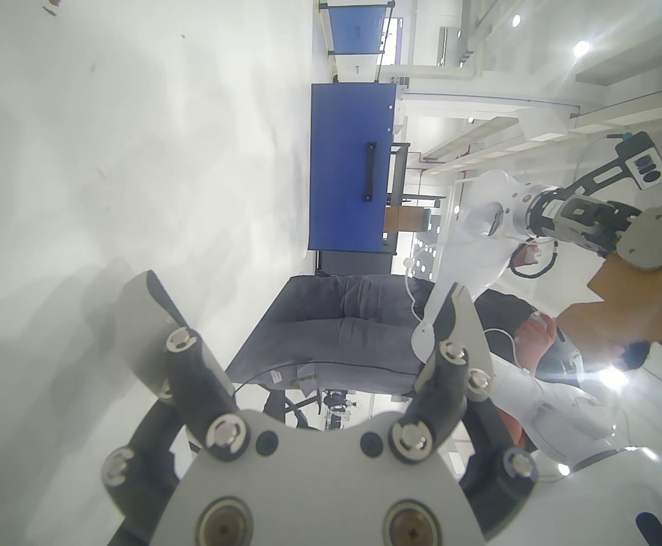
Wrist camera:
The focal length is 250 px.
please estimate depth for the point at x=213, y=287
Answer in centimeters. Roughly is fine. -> 19 cm
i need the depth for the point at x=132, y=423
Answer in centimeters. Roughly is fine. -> 11 cm
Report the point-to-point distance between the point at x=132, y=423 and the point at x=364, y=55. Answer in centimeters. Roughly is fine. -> 535 cm
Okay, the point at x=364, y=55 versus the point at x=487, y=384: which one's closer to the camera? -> the point at x=487, y=384
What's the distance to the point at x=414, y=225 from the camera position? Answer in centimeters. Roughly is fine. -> 79 cm
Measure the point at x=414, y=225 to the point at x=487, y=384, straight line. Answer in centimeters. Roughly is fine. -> 77 cm
